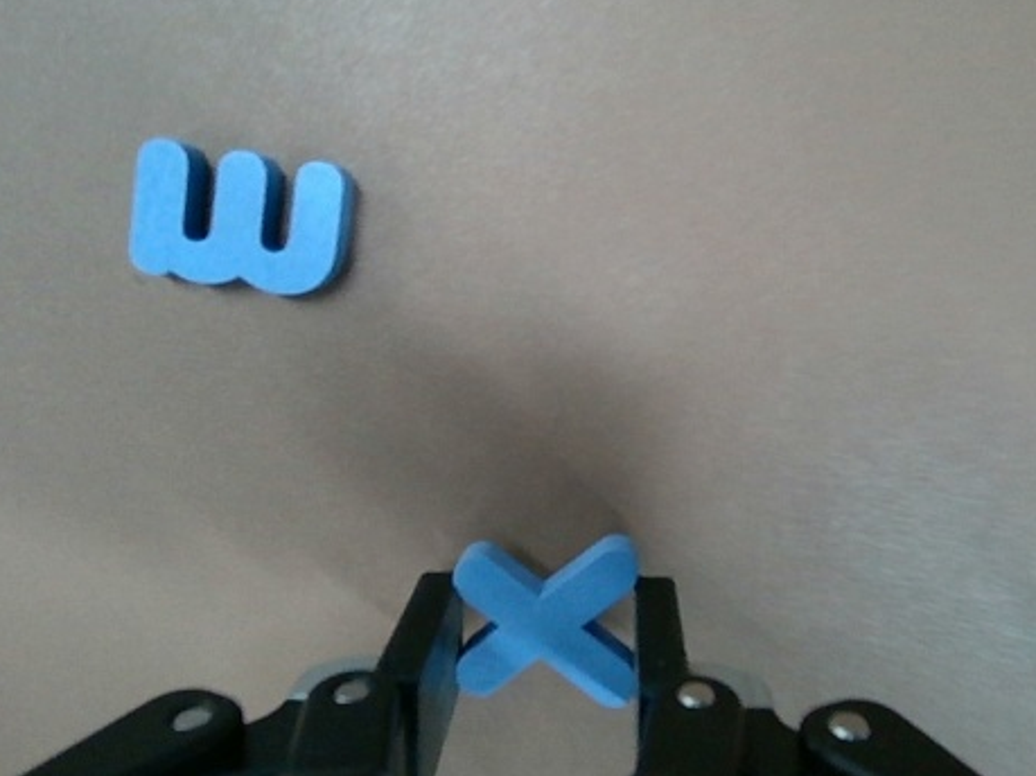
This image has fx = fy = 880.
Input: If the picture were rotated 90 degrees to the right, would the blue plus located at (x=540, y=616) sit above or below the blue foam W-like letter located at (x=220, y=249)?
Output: below
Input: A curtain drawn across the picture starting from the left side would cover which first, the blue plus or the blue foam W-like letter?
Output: the blue foam W-like letter
